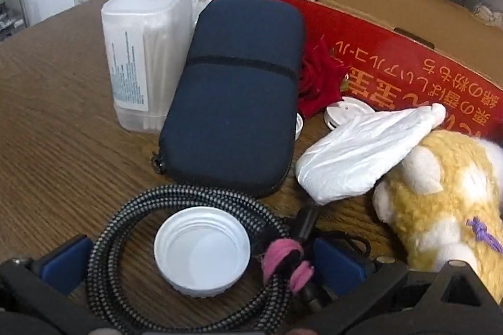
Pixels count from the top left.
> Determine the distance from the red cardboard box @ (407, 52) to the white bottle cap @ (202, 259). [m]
Somewhere around 0.180 m.
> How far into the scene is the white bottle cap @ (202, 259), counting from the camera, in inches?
5.4 in, roughly.
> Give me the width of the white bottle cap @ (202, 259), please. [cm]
About 3.9 cm across.
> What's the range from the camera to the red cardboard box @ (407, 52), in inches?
About 7.2 in.
